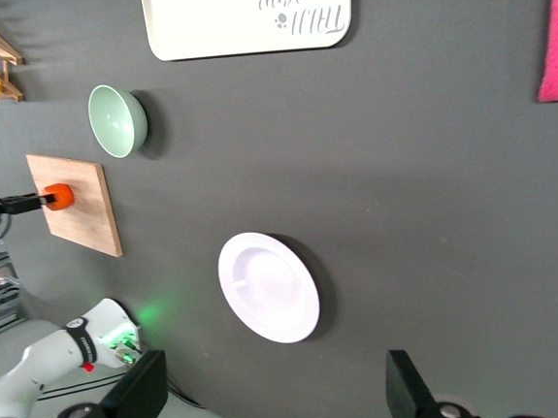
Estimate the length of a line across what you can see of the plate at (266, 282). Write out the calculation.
True size ≈ 22.0 cm
Opposite edges: (225, 244), (311, 330)
Apparent size = √((311 - 225)² + (330 - 244)²) = 122 px
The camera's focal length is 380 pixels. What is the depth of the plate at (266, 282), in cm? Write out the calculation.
Depth = focal length × true size / apparent size = 380 × 22.0 / 122 = 68.5 cm
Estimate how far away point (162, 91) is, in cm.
68.7
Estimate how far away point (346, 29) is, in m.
0.472
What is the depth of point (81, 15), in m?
0.731
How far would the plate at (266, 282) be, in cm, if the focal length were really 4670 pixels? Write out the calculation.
Depth = focal length × true size / apparent size = 4670 × 22.0 / 122 = 842.1 cm
